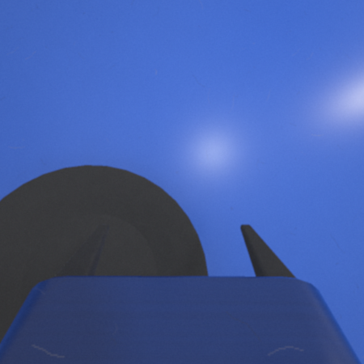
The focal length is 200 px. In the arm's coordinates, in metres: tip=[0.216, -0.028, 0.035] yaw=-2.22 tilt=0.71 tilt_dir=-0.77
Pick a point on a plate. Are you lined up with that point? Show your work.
Plate: at (49, 239)
Going straight down, the gripper lands at: (168, 217)
Gap right in the picture ≈ -0.118 m
Gap up in the picture ≈ -0.021 m
Picture right, in the arm's axes = (cos(yaw), sin(yaw)) = (cos(-2.22), sin(-2.22)) = (-0.605, -0.797)
Picture up, in the arm's axes = (-sin(yaw), cos(yaw)) = (0.797, -0.605)
Move = gap right * picture right + gap up * picture up = -0.118 * (-0.605, -0.797) + (-0.021) * (0.797, -0.605) = (0.055, 0.107) m
Target = tip + move = (0.216, -0.028) + (0.055, 0.107) = (0.271, 0.079) m
Distance to move = sqrt(0.055^2 + 0.107^2) = 0.120 m
Lined up (within 0.02 m)? 0.120 >= 0.02, so no
